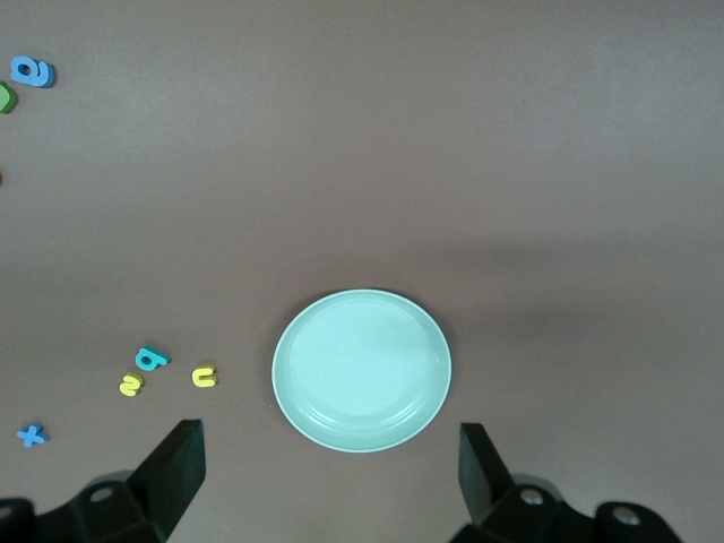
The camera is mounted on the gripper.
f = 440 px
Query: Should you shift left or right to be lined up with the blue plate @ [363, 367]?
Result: right
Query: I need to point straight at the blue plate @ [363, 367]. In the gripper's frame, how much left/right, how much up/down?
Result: 1.3 cm right, 8.7 cm down
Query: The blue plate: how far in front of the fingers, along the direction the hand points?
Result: 33.3 cm
